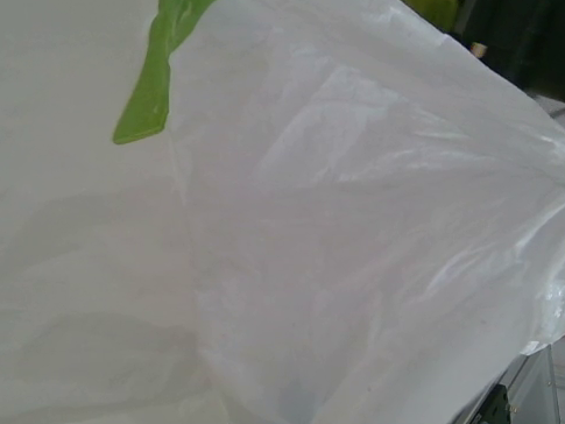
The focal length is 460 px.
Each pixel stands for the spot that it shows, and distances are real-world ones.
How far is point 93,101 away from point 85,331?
0.419ft

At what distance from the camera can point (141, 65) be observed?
0.874 ft

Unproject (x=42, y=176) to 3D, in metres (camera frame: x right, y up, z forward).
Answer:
(-0.126, 0.019, 0.235)

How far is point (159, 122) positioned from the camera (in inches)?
10.68

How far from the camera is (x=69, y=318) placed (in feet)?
0.784

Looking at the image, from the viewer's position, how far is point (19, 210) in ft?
0.743

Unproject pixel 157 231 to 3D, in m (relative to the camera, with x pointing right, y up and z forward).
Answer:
(-0.075, -0.012, 0.271)

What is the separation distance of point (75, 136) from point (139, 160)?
3.7 centimetres

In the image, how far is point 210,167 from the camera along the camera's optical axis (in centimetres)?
26.3

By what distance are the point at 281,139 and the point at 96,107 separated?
106 mm

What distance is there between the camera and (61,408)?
0.751 ft

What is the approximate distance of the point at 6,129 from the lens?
0.223 metres

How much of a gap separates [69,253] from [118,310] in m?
0.043

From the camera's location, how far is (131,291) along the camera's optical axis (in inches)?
10.36

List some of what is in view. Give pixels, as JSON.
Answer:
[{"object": "film", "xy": [346, 248]}]

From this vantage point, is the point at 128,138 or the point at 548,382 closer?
the point at 128,138

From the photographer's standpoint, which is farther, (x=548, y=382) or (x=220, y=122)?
(x=548, y=382)

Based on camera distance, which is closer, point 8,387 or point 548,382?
point 8,387
